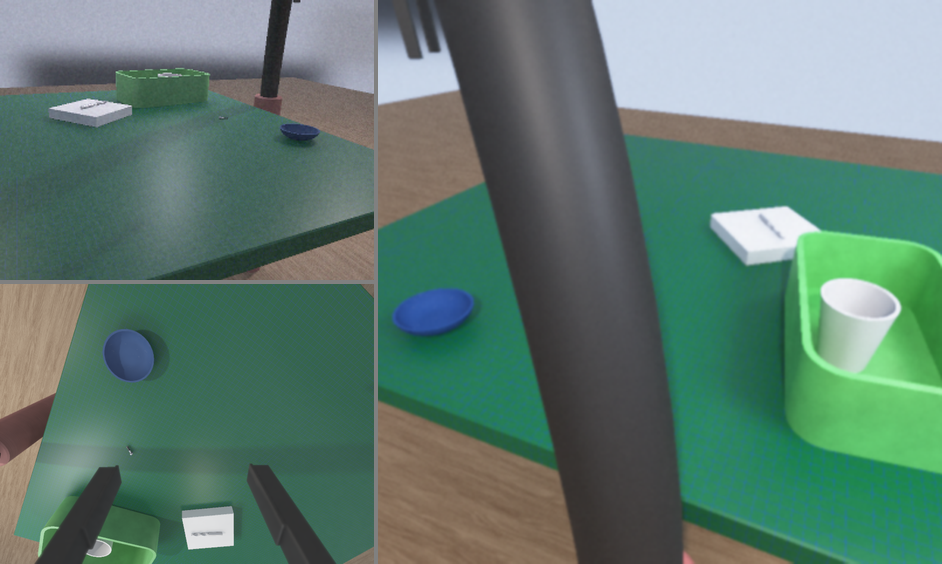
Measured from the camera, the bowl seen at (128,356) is 32.3 cm away.
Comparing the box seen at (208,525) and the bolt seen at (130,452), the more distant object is the box.
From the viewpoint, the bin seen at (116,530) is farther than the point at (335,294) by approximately 16.2 cm.
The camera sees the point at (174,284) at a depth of 28.1 cm.
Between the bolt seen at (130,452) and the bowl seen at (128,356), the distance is 21.0 cm.
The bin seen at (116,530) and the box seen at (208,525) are 24.3 cm apart.
